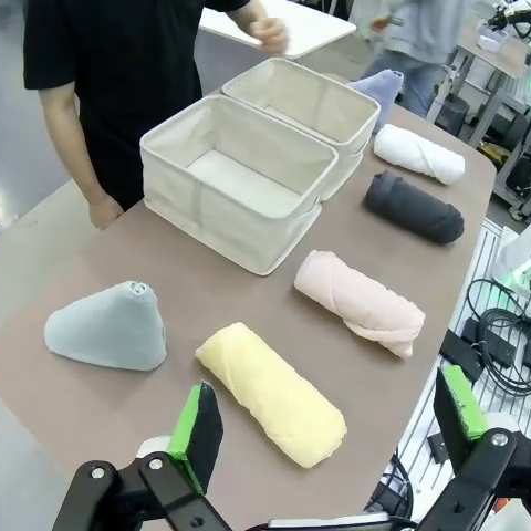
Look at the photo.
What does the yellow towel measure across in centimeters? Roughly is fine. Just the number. 8
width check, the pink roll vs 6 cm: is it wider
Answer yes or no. Yes
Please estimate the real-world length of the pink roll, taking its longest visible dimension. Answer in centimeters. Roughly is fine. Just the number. 21
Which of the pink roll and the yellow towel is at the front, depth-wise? yellow towel
